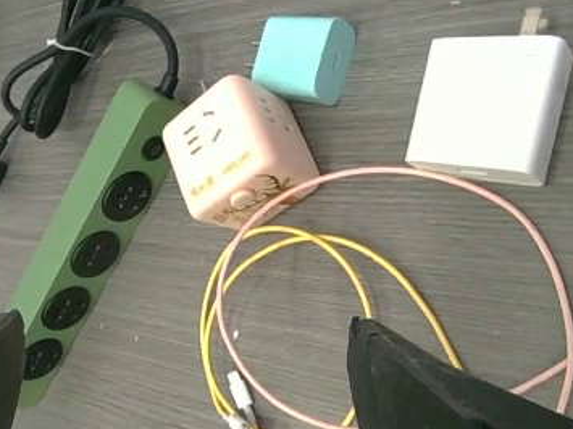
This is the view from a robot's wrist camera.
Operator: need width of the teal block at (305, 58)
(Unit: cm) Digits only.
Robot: 4.9
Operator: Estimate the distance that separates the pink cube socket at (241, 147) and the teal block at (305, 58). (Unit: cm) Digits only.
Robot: 6.2
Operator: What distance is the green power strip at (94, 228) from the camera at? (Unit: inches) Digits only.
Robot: 15.7
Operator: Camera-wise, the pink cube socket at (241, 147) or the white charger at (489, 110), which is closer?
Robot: white charger
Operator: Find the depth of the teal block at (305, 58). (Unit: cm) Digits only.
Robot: 32.2
